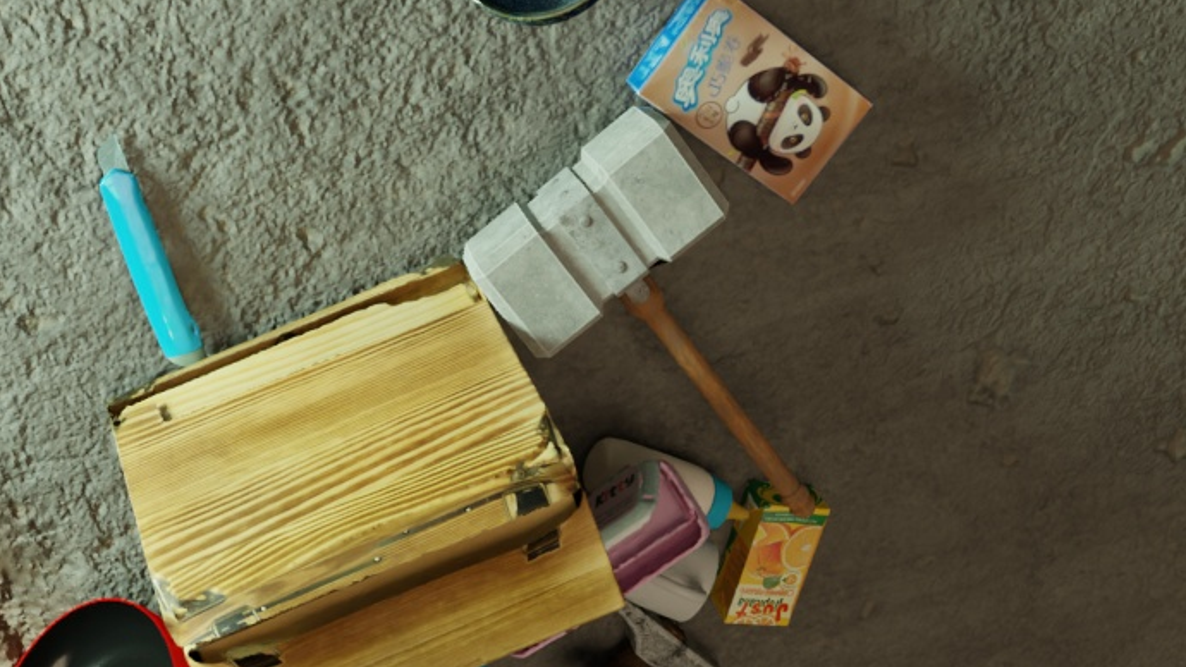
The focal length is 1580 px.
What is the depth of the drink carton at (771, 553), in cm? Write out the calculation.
Edges: (772, 486), (728, 624)
True span across the view ≈ 12.0 cm
Span in pixels = √((772 − 728)² + (624 − 486)²) = 145 px
Distance = focal length × true span / span in pixels = 1580 × 12.0 / 145 = 130.8 cm
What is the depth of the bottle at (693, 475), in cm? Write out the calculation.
Edges: (585, 458), (734, 501)
True span across the view ≈ 12.2 cm
Span in pixels = √((734 − 585)² + (501 − 458)²) = 155 px
Distance = focal length × true span / span in pixels = 1580 × 12.2 / 155 = 124.4 cm
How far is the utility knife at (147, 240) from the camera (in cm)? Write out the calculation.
Edges: (100, 145), (192, 364)
True span across the view ≈ 16.0 cm
Span in pixels = √((192 − 100)² + (364 − 145)²) = 238 px
Distance = focal length × true span / span in pixels = 1580 × 16.0 / 238 = 106.2 cm
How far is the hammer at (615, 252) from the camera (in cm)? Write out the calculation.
Edges: (542, 184), (811, 514)
True span across the view ≈ 30.2 cm
Span in pixels = √((811 − 542)² + (514 − 184)²) = 426 px
Distance = focal length × true span / span in pixels = 1580 × 30.2 / 426 = 112.0 cm
